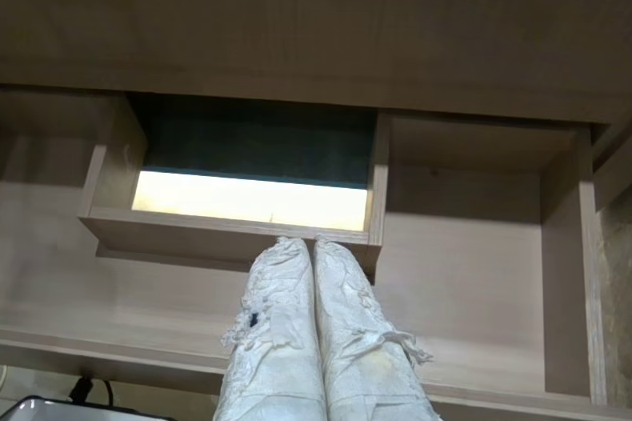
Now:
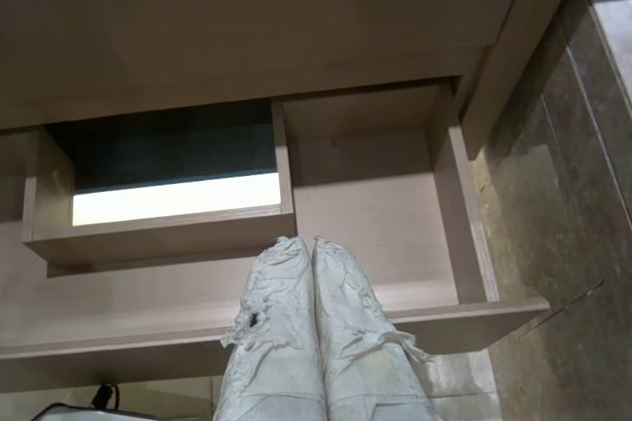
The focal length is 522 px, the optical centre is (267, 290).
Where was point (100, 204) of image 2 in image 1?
[167, 187]
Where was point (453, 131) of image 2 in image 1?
[584, 187]
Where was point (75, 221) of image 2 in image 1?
[137, 200]
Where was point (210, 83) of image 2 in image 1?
[320, 81]
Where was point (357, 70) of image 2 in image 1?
[492, 97]
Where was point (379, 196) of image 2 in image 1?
[475, 240]
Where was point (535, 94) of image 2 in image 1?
out of view
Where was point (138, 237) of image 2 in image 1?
[202, 234]
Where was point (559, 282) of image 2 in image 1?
out of view
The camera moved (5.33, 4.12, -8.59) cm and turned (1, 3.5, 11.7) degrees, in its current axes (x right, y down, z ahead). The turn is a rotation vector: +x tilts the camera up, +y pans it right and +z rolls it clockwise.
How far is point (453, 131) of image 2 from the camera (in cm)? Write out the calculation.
Same point in image 1: (584, 187)
Lens distortion: small
With the camera's turn undone = (584, 187) rotated by (-1, -3.5, -11.7) degrees = (516, 143)
Disparity in x = 516 - 453 = 63 px
Pixels from centre = 516 - 267 = 249 px
Depth = (focal length * move right - pixels from centre * move ahead) / disparity = (522 * 5.33 - 249 * (-8.59)) / 63 = (2782.26 - (-2138.91)) / 63 = 4921.17 / 63 = 78.1 cm
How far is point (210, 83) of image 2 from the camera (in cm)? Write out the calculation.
Same point in image 1: (320, 81)
Lens distortion: small
With the camera's turn undone = (320, 81) rotated by (-1, -3.5, -11.7) degrees = (246, 89)
Disparity in x = 246 - 210 = 36 px
Pixels from centre = 246 - 267 = -21 px
Depth = (focal length * move right - pixels from centre * move ahead) / disparity = (522 * 5.33 - (-21) * (-8.59)) / 36 = (2782.26 - 180.39) / 36 = 2601.87 / 36 = 72.3 cm
